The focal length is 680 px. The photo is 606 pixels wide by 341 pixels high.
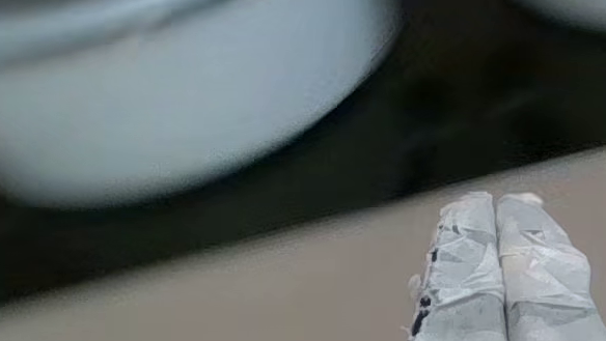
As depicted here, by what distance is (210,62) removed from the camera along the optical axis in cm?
42.9

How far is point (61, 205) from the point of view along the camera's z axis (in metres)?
0.49

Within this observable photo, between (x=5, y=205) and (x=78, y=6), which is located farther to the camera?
(x=5, y=205)

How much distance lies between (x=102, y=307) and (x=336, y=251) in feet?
0.44

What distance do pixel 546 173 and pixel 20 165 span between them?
321 mm

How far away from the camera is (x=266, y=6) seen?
43.2 centimetres

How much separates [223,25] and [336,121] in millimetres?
104

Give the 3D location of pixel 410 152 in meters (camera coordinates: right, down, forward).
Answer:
(0.069, -0.011, 0.433)

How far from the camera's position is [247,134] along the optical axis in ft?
1.52

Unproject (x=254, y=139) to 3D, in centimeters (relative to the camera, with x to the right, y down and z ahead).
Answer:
(-2.9, -1.9, 46.7)

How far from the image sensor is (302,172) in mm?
450

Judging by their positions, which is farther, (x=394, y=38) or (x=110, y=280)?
(x=394, y=38)

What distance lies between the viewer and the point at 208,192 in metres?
0.46

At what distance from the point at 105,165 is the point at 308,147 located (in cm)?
12.5

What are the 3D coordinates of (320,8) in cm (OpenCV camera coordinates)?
(1.4, -10.3, 46.0)

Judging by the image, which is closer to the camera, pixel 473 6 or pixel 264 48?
pixel 264 48

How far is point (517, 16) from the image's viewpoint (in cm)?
52.9

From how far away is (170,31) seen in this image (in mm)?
411

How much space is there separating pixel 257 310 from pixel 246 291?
17 mm

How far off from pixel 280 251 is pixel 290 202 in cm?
4.2

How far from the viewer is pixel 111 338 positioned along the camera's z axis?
0.38 meters
